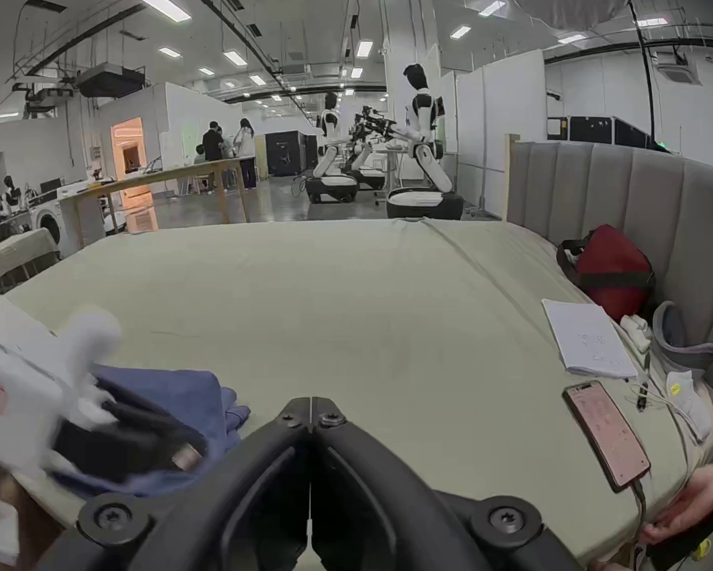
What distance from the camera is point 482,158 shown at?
303.4 cm

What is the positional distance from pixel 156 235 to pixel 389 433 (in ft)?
4.104

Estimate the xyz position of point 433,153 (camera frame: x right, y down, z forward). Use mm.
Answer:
(729, -1181, 2389)

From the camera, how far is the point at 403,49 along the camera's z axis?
4451 millimetres

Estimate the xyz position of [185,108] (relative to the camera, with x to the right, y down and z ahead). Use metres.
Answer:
(-4.327, -4.719, 5.642)

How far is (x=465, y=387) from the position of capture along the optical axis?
1.103 ft

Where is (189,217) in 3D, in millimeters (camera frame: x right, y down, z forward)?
(-2587, -1069, 3861)

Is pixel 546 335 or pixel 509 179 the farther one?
pixel 509 179

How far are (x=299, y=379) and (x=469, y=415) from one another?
21.2 cm

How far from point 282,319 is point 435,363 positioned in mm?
258

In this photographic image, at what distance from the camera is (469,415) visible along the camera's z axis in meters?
0.296

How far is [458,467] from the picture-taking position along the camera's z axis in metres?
0.237

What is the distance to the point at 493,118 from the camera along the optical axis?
261.6 centimetres

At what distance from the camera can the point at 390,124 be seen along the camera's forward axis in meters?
2.125

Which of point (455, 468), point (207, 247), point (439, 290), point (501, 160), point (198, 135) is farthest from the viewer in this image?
point (198, 135)

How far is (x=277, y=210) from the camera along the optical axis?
145.93 inches

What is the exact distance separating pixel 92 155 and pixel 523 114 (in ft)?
29.127

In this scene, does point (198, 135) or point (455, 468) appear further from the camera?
point (198, 135)

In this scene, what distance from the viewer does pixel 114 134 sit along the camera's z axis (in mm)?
4956

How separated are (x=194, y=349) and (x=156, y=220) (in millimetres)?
4715

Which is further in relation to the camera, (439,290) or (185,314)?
(439,290)

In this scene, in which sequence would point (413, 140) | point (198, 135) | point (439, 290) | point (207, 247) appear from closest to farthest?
point (439, 290) → point (207, 247) → point (413, 140) → point (198, 135)

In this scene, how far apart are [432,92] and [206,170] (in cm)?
210.6
